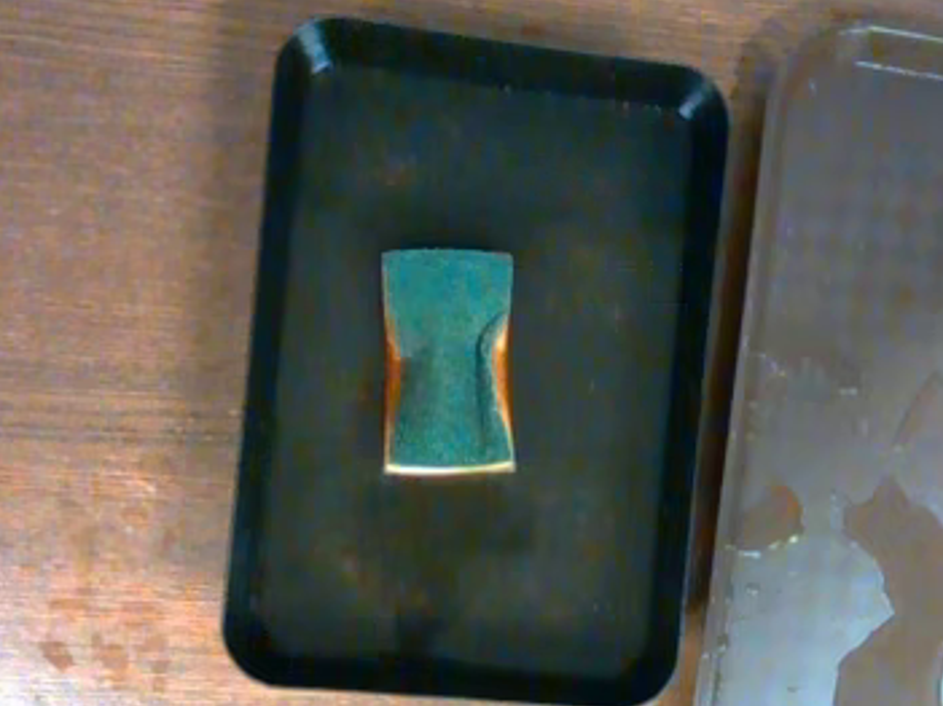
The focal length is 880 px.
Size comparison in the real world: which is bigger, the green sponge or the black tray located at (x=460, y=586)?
the black tray
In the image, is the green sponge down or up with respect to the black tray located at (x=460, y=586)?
up
